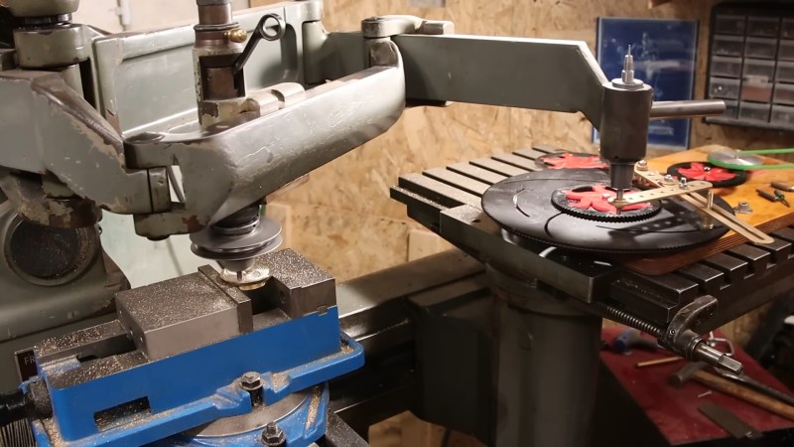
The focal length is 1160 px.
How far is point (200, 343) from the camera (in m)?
1.27
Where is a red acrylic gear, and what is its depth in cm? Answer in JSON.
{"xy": [599, 200], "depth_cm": 150.7}
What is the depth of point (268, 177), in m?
1.16
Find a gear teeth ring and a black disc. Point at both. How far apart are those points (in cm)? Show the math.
Gear teeth ring: at (602, 216), depth ≈ 145.4 cm
Black disc: at (584, 232), depth ≈ 141.3 cm
Gap across the image ≈ 3.7 cm
Depth gap = 145.4 − 141.3 = 4.1 cm
Straight-line distance = √(gap across the image² + depth gap²) = √(3.7² + 4.1²) = 5.5 cm
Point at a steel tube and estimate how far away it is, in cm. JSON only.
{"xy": [687, 108], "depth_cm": 131.1}
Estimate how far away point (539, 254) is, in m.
1.41
